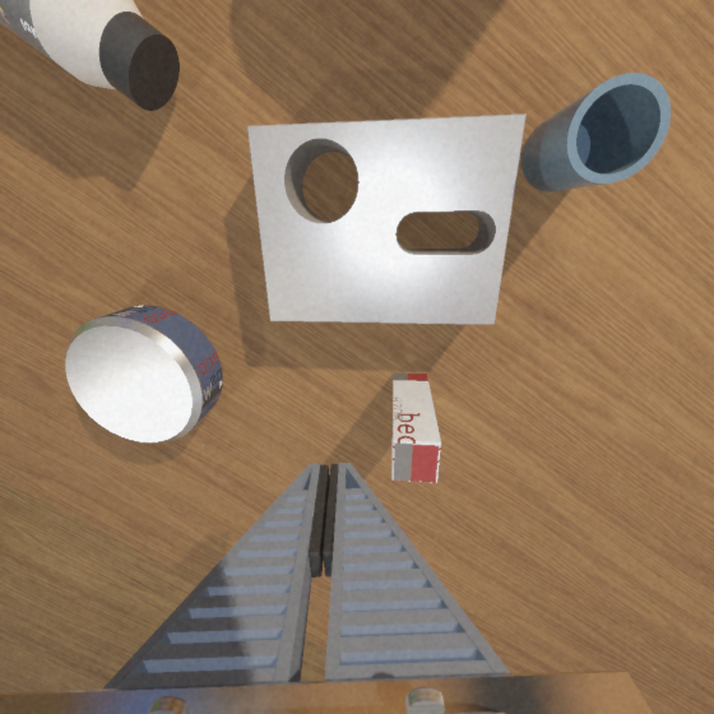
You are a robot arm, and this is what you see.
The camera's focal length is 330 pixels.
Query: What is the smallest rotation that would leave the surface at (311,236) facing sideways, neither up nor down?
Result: ~90°
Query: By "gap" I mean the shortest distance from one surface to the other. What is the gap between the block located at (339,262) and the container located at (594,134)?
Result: ~1.1 cm
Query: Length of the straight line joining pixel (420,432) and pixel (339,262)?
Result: ~8.8 cm
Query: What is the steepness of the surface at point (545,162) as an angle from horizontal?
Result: ~90°
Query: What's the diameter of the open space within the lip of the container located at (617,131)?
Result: ~2.7 cm
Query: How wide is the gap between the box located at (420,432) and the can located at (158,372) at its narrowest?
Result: ~11.3 cm
